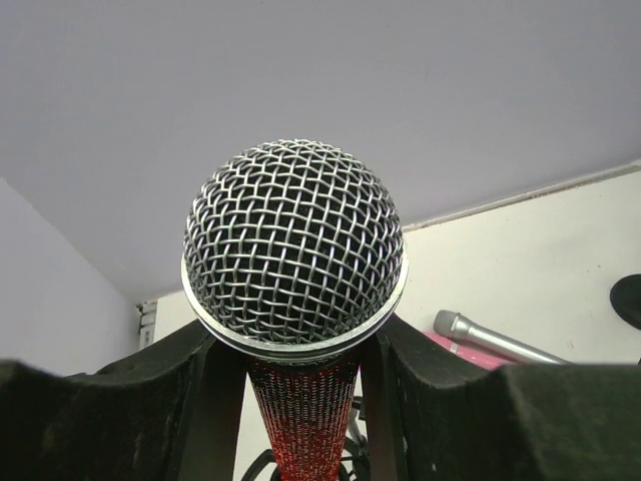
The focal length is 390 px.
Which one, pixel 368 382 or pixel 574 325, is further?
pixel 574 325

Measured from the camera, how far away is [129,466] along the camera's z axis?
5.6 cm

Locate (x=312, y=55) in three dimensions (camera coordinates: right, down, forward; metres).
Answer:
(-0.014, -0.268, 0.552)

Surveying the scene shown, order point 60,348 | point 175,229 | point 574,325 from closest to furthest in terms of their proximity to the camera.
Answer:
1. point 60,348
2. point 574,325
3. point 175,229

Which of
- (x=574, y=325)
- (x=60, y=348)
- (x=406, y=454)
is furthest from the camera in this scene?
(x=574, y=325)

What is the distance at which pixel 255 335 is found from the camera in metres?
0.086

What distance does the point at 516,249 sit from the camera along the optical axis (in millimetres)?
755

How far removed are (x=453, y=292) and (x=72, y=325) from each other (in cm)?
65.5

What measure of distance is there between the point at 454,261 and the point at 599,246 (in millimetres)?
267

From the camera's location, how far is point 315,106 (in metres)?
0.610

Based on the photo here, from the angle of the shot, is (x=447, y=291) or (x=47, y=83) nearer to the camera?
(x=47, y=83)

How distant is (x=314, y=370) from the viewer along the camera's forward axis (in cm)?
10.6

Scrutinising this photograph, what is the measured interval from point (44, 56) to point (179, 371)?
57.9 centimetres

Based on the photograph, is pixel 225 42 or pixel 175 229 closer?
pixel 225 42

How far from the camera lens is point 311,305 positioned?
8.4 centimetres

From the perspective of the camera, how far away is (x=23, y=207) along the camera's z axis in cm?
60.2

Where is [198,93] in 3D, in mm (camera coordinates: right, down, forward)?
(-178, -216, 557)

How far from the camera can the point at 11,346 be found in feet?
1.672

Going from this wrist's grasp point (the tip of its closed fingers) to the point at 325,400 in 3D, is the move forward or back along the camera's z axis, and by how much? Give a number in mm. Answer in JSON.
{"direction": "back", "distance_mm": 26}

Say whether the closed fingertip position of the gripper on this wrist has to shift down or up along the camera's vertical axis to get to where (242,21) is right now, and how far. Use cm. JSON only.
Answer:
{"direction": "up", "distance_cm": 30.7}

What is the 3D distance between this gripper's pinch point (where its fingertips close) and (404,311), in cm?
59.0

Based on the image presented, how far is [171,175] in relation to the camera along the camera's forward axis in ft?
2.113

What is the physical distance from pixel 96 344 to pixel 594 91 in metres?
0.995

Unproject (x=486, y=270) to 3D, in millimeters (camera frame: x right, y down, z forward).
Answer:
(307, 47, 736)

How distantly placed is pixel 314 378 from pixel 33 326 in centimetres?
61.1

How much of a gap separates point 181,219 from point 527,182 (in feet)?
2.342

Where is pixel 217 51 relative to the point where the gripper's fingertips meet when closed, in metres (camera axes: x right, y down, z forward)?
(-0.134, -0.278, 0.371)
